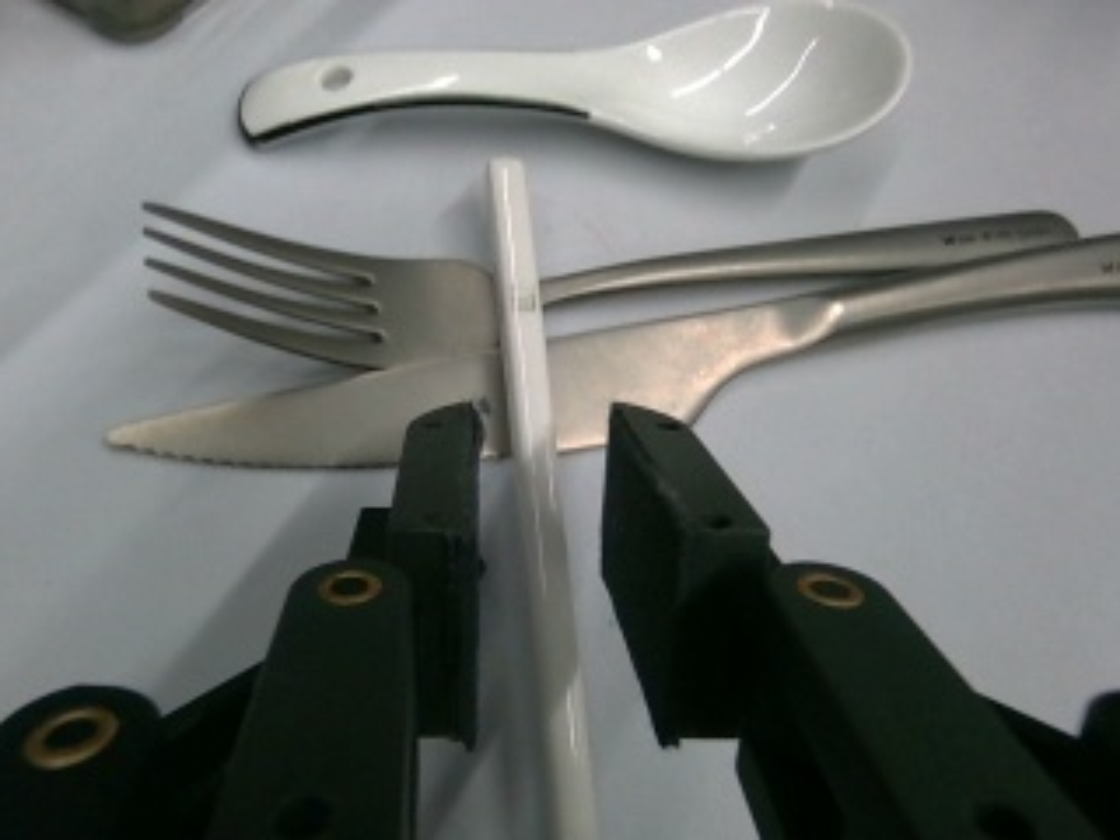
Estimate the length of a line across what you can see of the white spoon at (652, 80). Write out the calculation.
Physical size ≈ 13.0 cm
Edges: (257, 80), (908, 80)
Size in pixels = 908 - 257 = 651 px
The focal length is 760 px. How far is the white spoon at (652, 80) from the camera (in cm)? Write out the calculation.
Distance = focal length · physical size / size in pixels = 760 · 13.0 / 651 = 15.2 cm
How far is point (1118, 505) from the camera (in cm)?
14.5
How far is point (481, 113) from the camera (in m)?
0.163
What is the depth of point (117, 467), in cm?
12.1
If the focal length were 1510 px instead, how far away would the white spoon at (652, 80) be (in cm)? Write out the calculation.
Distance = focal length · physical size / size in pixels = 1510 · 13.0 / 651 = 30.2 cm
